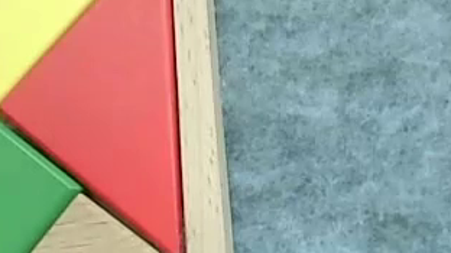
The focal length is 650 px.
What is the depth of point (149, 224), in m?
0.152
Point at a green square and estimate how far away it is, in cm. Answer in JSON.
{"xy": [0, 195], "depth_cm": 16.1}
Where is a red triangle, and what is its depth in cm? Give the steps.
Pixel: (96, 101)
Edges: (3, 102), (174, 94)
Apparent span = sqrt((174 - 3)^2 + (102 - 94)^2) = 171 px
True span ≈ 4.6 cm
Distance = focal length * true span / apparent span = 650 * 4.6 / 171 = 17.5 cm
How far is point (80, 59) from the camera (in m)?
0.169
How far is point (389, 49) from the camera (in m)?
0.164
